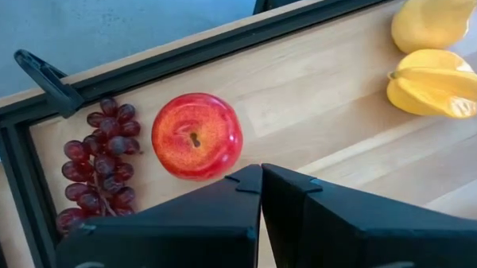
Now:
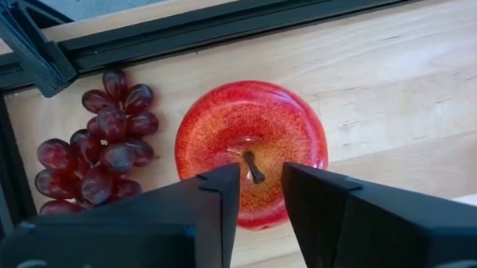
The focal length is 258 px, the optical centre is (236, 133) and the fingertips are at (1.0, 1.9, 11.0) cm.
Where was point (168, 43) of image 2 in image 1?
[140, 77]
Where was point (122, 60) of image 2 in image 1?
[112, 91]
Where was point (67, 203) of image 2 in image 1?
[83, 185]
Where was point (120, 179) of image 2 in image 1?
[119, 161]
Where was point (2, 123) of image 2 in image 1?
[29, 144]
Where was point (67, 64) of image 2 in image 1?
[78, 96]
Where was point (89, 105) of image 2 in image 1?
[92, 122]
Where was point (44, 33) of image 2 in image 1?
[61, 80]
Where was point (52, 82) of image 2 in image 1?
[70, 108]
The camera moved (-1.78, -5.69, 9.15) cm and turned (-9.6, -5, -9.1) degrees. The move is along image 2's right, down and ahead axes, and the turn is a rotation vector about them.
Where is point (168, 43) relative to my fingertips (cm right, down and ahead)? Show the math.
In image 1: (140, 77)
Lens distortion: small
Corrected for the turn = (140, 77) rotated by (9.6, 5, 9.1) degrees = (174, 18)
Parallax in y = 18 - 43 = -25 px
Pixels from centre = 18 - 133 = -115 px
Depth = (focal length · move down - pixels from centre · move ahead) / parallax = (258 · (-5.69) - (-115) · 9.15) / (-25) = (-1468.02 - (-1052.25)) / (-25) = -415.77 / (-25) = 16.6 cm
Right of the camera = (x - centre x) · depth / focal length = (168 - 236) · 16.6 / 258 = -4.4 cm
Down from the camera = (y - centre y) · depth / focal length = (43 - 133) · 16.6 / 258 = -5.8 cm
From the fingertips = (right, down, depth) - fingertips = (-4.4, -5.8, 16.6) - (1.0, 1.9, 11.0) = (-5.4, -7.7, 5.6) cm
Would closing now pinch that exact spot? no
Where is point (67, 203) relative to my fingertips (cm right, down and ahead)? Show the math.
In image 1: (83, 185)
Lens distortion: small
Corrected for the turn = (83, 185) rotated by (9.6, 5, 9.1) degrees = (111, 118)
Parallax in y = 118 - 203 = -85 px
Pixels from centre = 118 - 133 = -15 px
Depth = (focal length · move down - pixels from centre · move ahead) / parallax = (258 · (-5.69) - (-15) · 9.15) / (-85) = (-1468.02 - (-137.25)) / (-85) = -1330.77 / (-85) = 15.7 cm
Right of the camera = (x - centre x) · depth / focal length = (67 - 236) · 15.7 / 258 = -10.3 cm
Down from the camera = (y - centre y) · depth / focal length = (203 - 133) · 15.7 / 258 = 4.3 cm
From the fingertips = (right, down, depth) - fingertips = (-10.3, 4.3, 15.7) - (1.0, 1.9, 11.0) = (-11.3, 2.4, 4.7) cm
Would closing now pinch that exact spot? no
